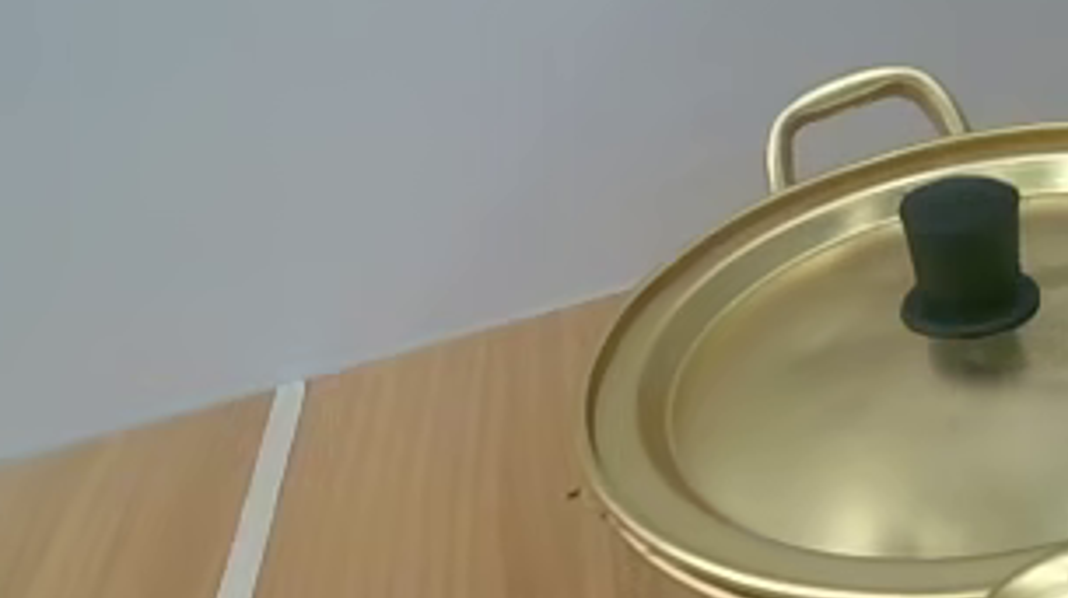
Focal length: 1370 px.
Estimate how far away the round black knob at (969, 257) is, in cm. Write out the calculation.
Actual size ≈ 3.1 cm
Endpoints: (969, 176), (969, 337)
Size in the image = 337 - 176 = 161 px
Depth = focal length · actual size / size in the image = 1370 · 3.1 / 161 = 26.4 cm
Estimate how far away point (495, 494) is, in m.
0.407
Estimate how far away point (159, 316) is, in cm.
48.4
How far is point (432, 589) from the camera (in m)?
0.377
